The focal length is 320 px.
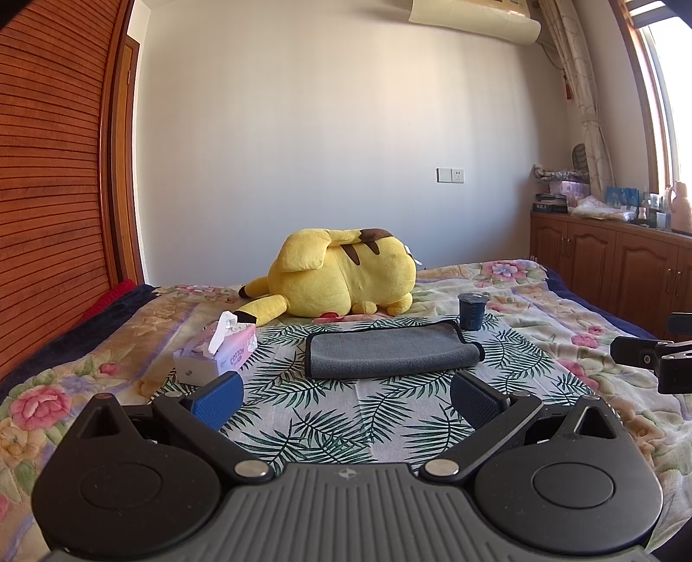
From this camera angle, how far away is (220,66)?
1.446m

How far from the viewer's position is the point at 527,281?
1.016m

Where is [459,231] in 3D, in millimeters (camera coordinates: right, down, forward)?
(667, -415, 1854)

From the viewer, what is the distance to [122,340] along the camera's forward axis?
0.592 metres

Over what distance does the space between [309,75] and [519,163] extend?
4.623ft

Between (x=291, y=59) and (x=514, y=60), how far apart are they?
4.842 feet

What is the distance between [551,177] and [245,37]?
207.0 cm

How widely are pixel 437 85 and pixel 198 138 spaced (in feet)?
4.796

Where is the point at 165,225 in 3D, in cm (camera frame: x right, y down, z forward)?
(-113.2, -45.5, 171.8)

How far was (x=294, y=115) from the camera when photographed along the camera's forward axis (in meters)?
1.595

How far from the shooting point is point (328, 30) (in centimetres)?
142.8

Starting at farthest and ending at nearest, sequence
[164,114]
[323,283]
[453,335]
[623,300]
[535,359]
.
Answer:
[164,114], [623,300], [323,283], [453,335], [535,359]

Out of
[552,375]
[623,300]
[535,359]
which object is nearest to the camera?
[552,375]

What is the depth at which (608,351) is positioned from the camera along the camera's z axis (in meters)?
0.518

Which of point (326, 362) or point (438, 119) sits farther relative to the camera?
point (438, 119)

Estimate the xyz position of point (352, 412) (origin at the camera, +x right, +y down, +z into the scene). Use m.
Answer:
(0.004, 0.149, 0.409)

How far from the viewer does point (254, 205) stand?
1.738 metres

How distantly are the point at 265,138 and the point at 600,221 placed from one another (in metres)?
1.849

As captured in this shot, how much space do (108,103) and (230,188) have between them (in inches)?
41.25

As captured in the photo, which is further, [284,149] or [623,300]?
[284,149]

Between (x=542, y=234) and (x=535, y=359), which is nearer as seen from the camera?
(x=535, y=359)

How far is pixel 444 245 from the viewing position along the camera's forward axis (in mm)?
1877

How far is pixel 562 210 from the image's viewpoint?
1.548m
